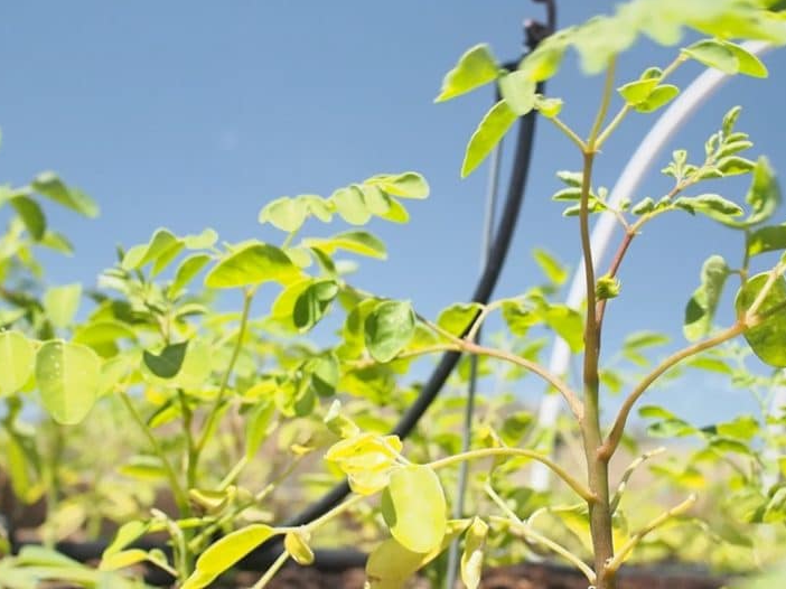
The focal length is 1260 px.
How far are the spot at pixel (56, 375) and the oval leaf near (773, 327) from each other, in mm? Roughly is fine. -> 170mm
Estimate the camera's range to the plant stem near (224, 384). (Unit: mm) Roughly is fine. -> 363mm
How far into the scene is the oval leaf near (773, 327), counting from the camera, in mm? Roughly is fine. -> 281mm
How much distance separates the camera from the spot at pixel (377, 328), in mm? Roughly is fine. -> 316mm
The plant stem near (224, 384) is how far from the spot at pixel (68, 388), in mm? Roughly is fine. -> 62mm
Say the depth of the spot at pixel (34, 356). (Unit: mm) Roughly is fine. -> 310mm
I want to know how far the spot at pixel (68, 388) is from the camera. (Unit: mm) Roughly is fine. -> 308mm
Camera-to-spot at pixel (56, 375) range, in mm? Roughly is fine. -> 308mm
